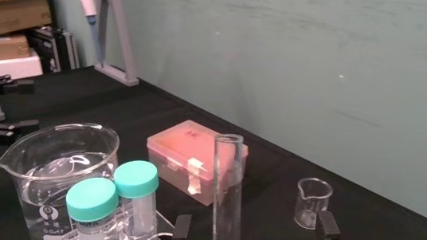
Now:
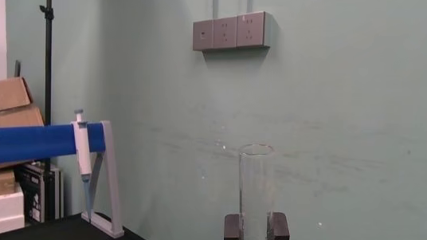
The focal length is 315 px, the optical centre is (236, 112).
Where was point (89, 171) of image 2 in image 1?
[94, 13]
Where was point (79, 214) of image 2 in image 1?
[92, 66]
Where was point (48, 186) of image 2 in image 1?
[59, 43]
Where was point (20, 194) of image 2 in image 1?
[35, 58]
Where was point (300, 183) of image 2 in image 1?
[324, 34]
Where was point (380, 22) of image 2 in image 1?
out of view
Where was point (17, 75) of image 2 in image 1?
out of view
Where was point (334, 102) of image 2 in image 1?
out of view
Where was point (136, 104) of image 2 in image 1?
out of view
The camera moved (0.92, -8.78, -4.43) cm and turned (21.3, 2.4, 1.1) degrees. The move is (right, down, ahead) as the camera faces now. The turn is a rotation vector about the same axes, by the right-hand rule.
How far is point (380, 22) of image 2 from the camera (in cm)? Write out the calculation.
Match in image 1: out of view, so can't triangulate
Depth by eye ≈ 66.6 cm
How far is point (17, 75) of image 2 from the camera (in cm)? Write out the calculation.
Match in image 1: out of view, so can't triangulate
Depth by eye ≈ 221.4 cm
